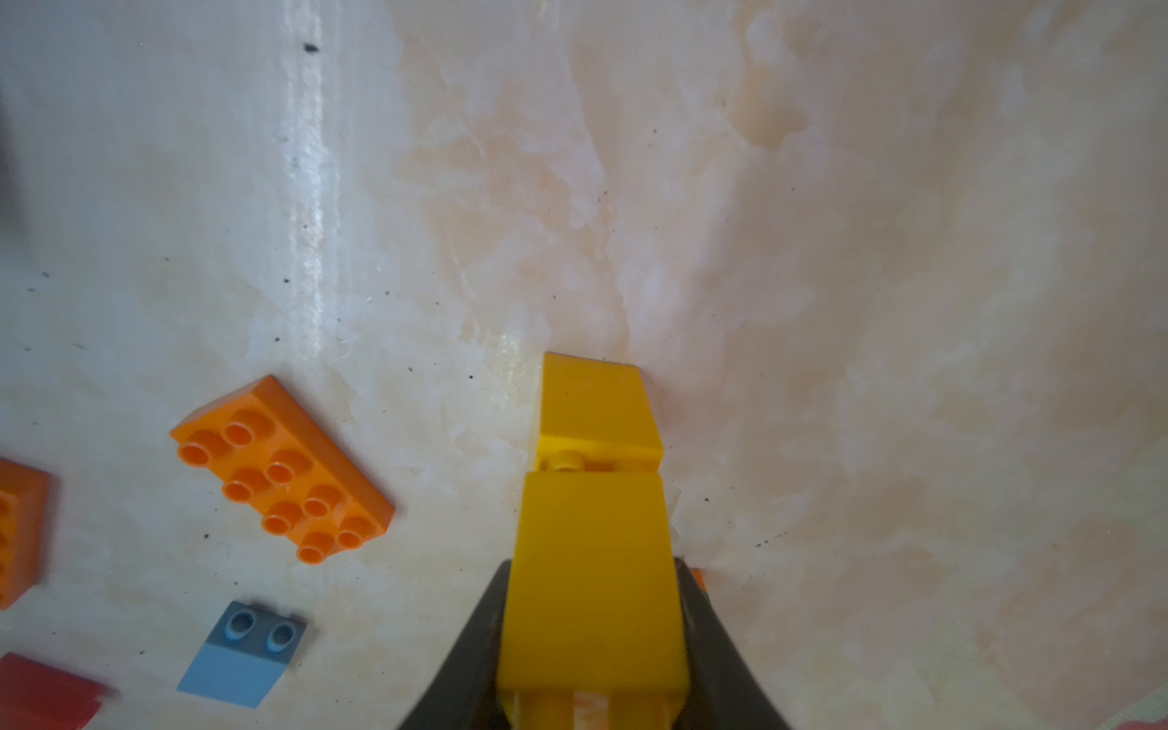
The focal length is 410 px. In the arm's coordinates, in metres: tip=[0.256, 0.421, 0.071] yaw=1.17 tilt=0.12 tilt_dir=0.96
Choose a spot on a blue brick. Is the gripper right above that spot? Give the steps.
Blue brick: at (241, 662)
Going straight down, the gripper lands at: (569, 423)
Offset right in the picture ≈ -0.138 m
Offset up in the picture ≈ -0.095 m
Picture right, in the arm's axes = (cos(yaw), sin(yaw)) = (cos(1.17), sin(1.17)) = (0.390, 0.921)
Picture up, in the arm's axes = (-sin(yaw), cos(yaw)) = (-0.921, 0.390)
Move = offset right × picture right + offset up × picture up = -0.138 × (0.390, 0.921) + (-0.095) × (-0.921, 0.390) = (0.034, -0.164) m
Target = tip + move = (0.256, 0.421) + (0.034, -0.164) = (0.290, 0.257) m
Distance to move = √(0.034² + (-0.164)²) = 0.167 m
Lined up (within 0.02 m)? 0.167 ≥ 0.02, so no
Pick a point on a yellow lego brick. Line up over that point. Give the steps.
Yellow lego brick: at (594, 634)
Going straight down, the gripper lands at: (569, 423)
Offset right in the picture ≈ -0.001 m
Offset up in the picture ≈ 0.019 m, ignoring height (the point only appears below the landing spot because of the viewpoint)
Picture right, in the arm's axes = (cos(yaw), sin(yaw)) = (cos(1.17), sin(1.17)) = (0.390, 0.921)
Picture up, in the arm's axes = (-sin(yaw), cos(yaw)) = (-0.921, 0.390)
Move = offset right × picture right + offset up × picture up = -0.001 × (0.390, 0.921) + 0.019 × (-0.921, 0.390) = (-0.018, 0.006) m
Target = tip + move = (0.256, 0.421) + (-0.018, 0.006) = (0.238, 0.427) m
Distance to move = √((-0.018)² + 0.006²) = 0.019 m
Lined up to begin with (within 0.02 m)? 0.019 < 0.02, so yes
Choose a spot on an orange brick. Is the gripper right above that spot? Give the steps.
Orange brick: at (253, 437)
Going straight down, the gripper lands at: (569, 423)
Offset right in the picture ≈ -0.095 m
Offset up in the picture ≈ 0.011 m, ignoring height (the point only appears below the landing spot because of the viewpoint)
Picture right, in the arm's axes = (cos(yaw), sin(yaw)) = (cos(1.17), sin(1.17)) = (0.390, 0.921)
Picture up, in the arm's axes = (-sin(yaw), cos(yaw)) = (-0.921, 0.390)
Move = offset right × picture right + offset up × picture up = -0.095 × (0.390, 0.921) + 0.011 × (-0.921, 0.390) = (-0.047, -0.083) m
Target = tip + move = (0.256, 0.421) + (-0.047, -0.083) = (0.209, 0.338) m
Distance to move = √((-0.047)² + (-0.083)²) = 0.095 m
Lined up (within 0.02 m)? 0.095 ≥ 0.02, so no
